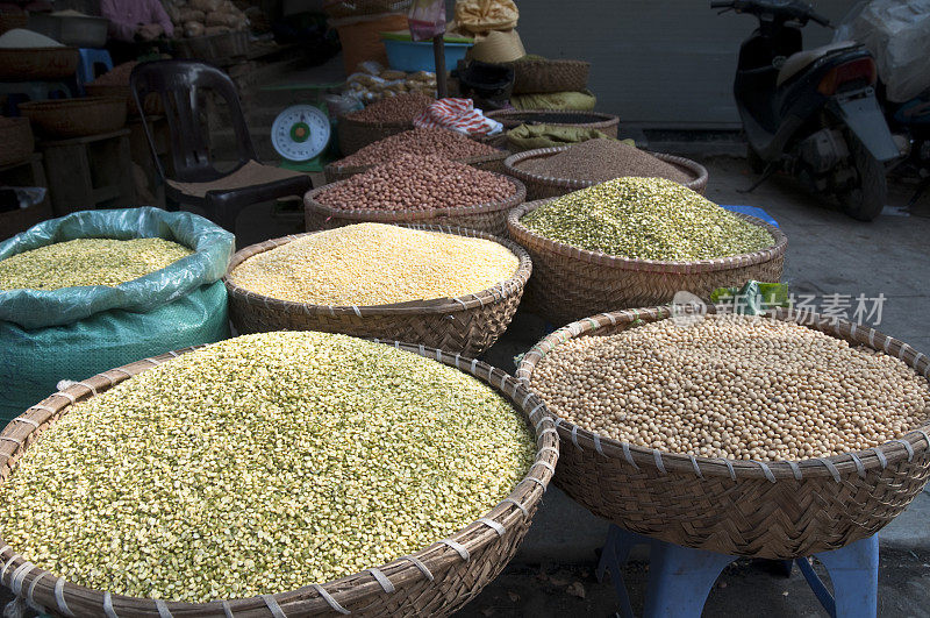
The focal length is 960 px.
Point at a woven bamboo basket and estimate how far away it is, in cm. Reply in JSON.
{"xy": [391, 319], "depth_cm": 174.6}
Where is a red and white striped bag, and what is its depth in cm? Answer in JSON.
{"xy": [457, 118], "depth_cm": 305.8}
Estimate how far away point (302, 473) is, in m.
1.382
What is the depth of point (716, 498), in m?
1.452
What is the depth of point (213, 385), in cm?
148.5
